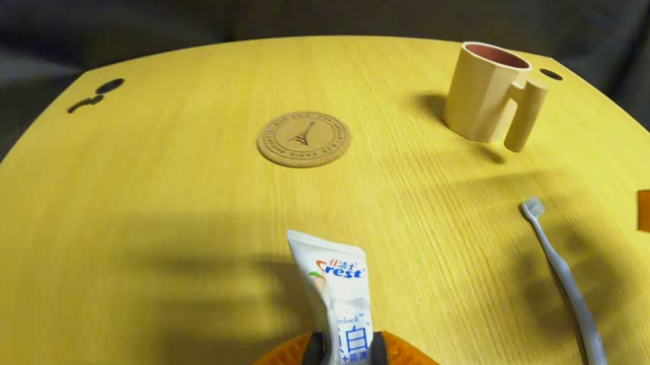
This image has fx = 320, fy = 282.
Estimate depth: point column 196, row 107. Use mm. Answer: 345 mm
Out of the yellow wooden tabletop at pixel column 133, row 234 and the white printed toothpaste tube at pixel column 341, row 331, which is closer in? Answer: the white printed toothpaste tube
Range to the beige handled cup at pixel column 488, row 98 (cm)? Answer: 26.7 cm
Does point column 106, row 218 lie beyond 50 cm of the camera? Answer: nope
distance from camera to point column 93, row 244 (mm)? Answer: 202 mm
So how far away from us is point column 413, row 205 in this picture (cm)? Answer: 23.9 cm
